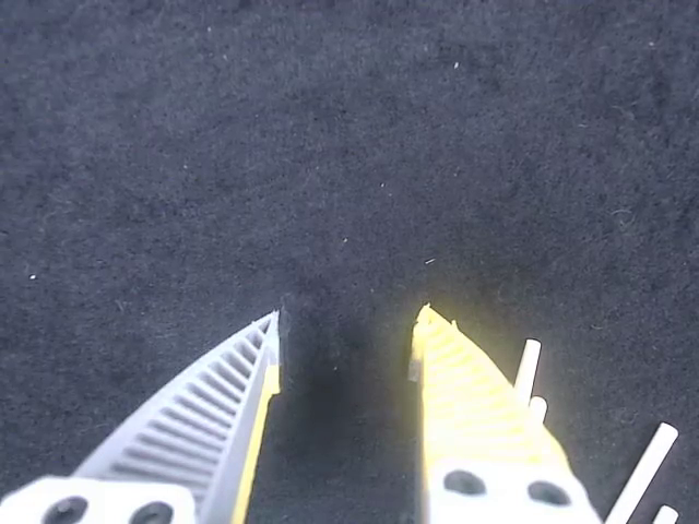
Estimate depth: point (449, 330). 124 millimeters
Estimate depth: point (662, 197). 146 millimeters
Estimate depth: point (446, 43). 128 millimeters
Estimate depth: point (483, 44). 129 millimeters
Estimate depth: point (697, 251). 152 millimeters
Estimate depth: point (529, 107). 135 millimeters
